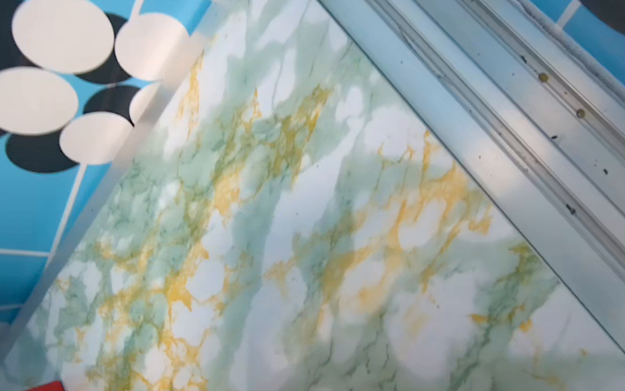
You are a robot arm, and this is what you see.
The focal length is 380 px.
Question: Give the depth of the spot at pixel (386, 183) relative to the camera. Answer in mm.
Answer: About 207mm from the camera.

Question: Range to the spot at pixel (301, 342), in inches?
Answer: 8.9in from the camera.

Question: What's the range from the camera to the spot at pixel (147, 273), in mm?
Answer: Maybe 298mm.

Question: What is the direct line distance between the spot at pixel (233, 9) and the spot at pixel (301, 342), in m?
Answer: About 0.213m apart.

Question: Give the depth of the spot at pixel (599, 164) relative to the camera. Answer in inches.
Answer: The camera is 7.2in from the spot at pixel (599, 164).

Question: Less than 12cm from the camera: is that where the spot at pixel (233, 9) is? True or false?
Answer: false

